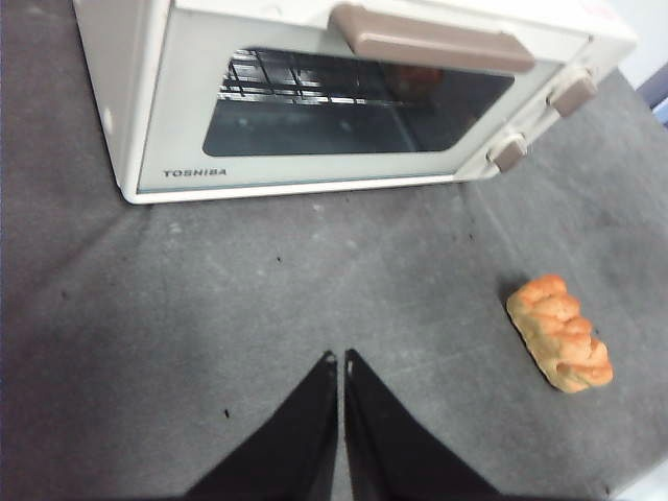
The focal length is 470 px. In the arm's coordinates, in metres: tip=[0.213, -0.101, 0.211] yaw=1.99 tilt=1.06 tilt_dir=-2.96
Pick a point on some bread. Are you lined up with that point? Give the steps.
Bread: pixel (562, 333)
Going straight down, the gripper lands at: (213, 487)
Error right in the image ~ 0.270 m
Error up in the image ~ 0.135 m
Image right, in the arm's axes = (cos(yaw), sin(yaw)) = (cos(1.99), sin(1.99)) = (-0.407, 0.913)
Image up, in the arm's axes = (-sin(yaw), cos(yaw)) = (-0.913, -0.407)
Move = error right * image right + error up * image up = 0.270 * (-0.407, 0.913) + 0.135 * (-0.913, -0.407) = (-0.233, 0.192) m
Target = tip + move = (0.213, -0.101) + (-0.233, 0.192) = (-0.020, 0.091) m
Distance to move = sqrt((-0.233)**2 + 0.192**2) = 0.302 m
Lined up (within 0.02 m)? 0.302 >= 0.02, so no
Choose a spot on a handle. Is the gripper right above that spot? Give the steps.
Handle: pixel (430, 40)
Going straight down, the gripper lands at: (213, 487)
Error right in the image ~ 0.044 m
Error up in the image ~ 0.172 m
Image right, in the arm's axes = (cos(yaw), sin(yaw)) = (cos(1.99), sin(1.99)) = (-0.407, 0.913)
Image up, in the arm's axes = (-sin(yaw), cos(yaw)) = (-0.913, -0.407)
Move = error right * image right + error up * image up = 0.044 * (-0.407, 0.913) + 0.172 * (-0.913, -0.407) = (-0.175, -0.030) m
Target = tip + move = (0.213, -0.101) + (-0.175, -0.030) = (0.038, -0.131) m
Distance to move = sqrt((-0.175)**2 + (-0.030)**2) = 0.178 m
Lined up (within 0.02 m)? 0.178 >= 0.02, so no
